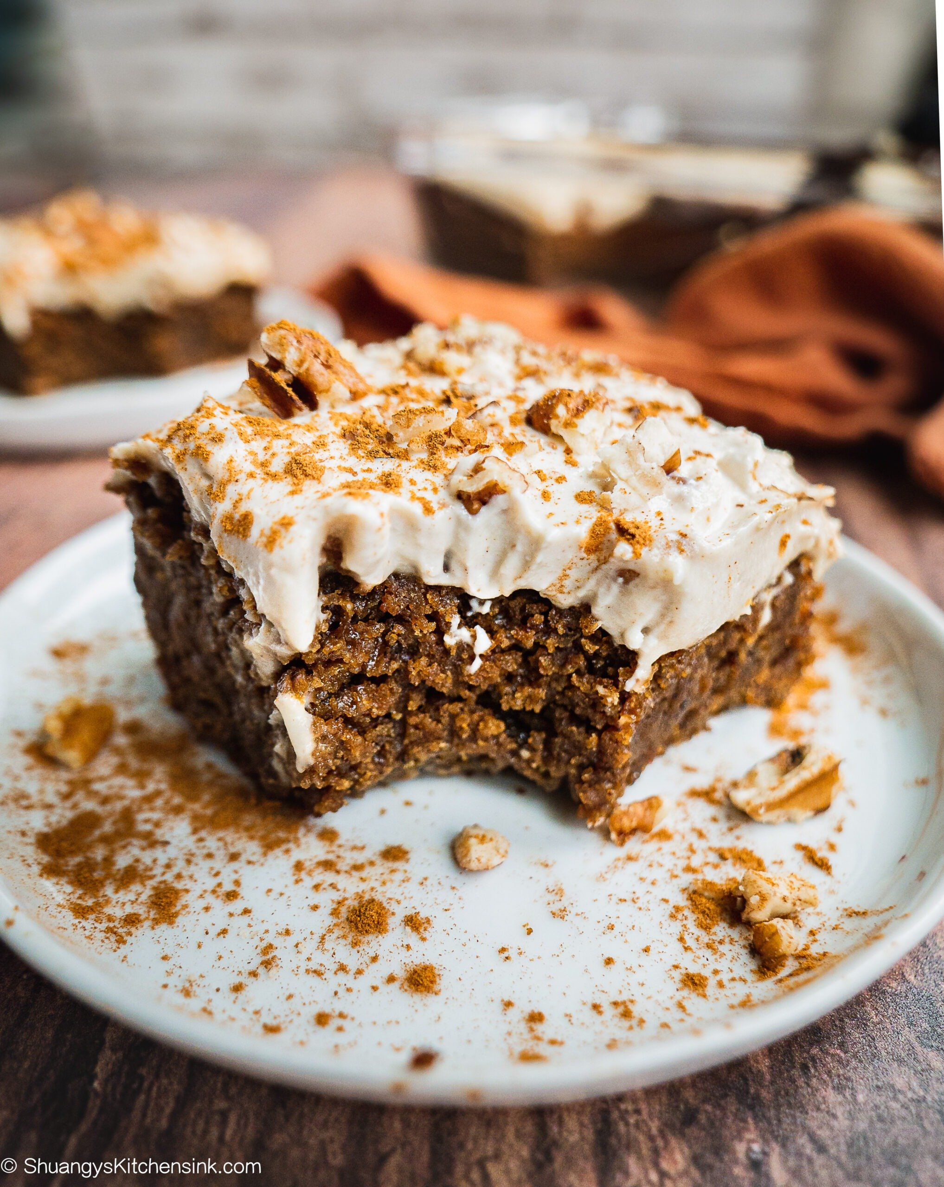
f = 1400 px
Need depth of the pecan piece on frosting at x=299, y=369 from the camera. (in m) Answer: About 0.181m.
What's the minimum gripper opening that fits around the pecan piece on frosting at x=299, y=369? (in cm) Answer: Best guess: 1.5cm.
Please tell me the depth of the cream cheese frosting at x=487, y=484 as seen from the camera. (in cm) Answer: Maybe 16.8cm.
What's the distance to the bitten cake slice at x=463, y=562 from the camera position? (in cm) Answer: Approximately 17.2cm.
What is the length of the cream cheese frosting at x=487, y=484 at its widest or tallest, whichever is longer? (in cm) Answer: About 9.0cm, I think.
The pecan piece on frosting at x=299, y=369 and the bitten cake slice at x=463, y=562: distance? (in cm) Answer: Best guess: 3.4cm.
